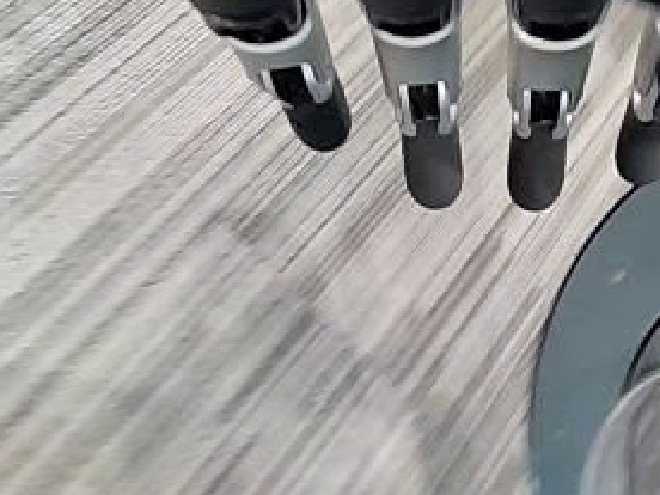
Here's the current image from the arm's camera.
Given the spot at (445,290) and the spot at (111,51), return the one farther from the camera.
The spot at (445,290) is the more distant one.
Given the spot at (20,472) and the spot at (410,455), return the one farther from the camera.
The spot at (410,455) is the more distant one.
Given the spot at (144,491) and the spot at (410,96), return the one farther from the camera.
The spot at (144,491) is the more distant one.
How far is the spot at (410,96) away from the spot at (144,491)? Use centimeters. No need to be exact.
That's roughly 51cm.
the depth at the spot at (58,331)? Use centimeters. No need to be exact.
Depth: 59cm.
